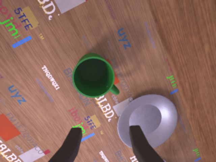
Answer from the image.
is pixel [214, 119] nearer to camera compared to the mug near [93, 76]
nope

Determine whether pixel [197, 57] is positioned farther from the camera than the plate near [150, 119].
yep

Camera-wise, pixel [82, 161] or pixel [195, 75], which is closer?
pixel [82, 161]

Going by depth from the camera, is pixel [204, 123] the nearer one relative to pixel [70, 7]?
nope

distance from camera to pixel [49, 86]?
approx. 34.2 cm

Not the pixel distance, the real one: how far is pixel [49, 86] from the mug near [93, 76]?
approx. 11.9 cm

